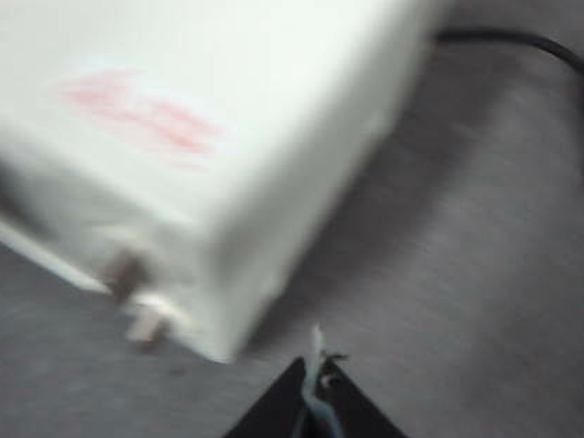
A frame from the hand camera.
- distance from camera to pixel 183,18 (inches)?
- 8.6 in
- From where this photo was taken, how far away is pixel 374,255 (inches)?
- 15.7 in
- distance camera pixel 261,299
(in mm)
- 331 mm
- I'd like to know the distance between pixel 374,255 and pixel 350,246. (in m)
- 0.016 m
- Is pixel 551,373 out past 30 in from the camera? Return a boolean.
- false
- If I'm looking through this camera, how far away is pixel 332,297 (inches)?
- 15.2 in
